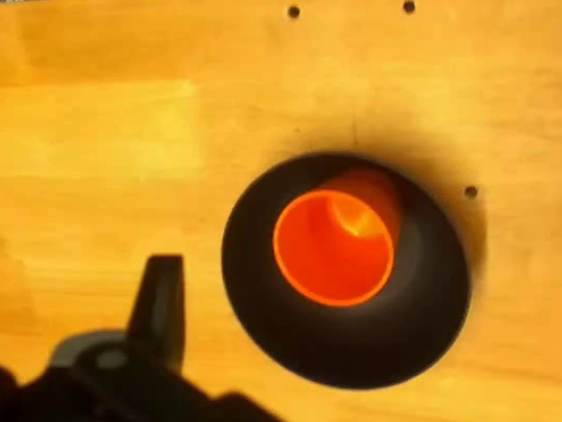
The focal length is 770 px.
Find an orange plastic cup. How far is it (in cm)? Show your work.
Position in the image: (334, 234)
Opposite edges: (282, 273), (401, 214)
Size in pixels = √((401 − 282)² + (273 − 214)²) = 133 px
True size ≈ 8.9 cm
Distance = focal length × true size / size in pixels = 770 × 8.9 / 133 = 51.5 cm
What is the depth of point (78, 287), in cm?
69.9
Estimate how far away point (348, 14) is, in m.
0.531
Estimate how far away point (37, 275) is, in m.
0.712
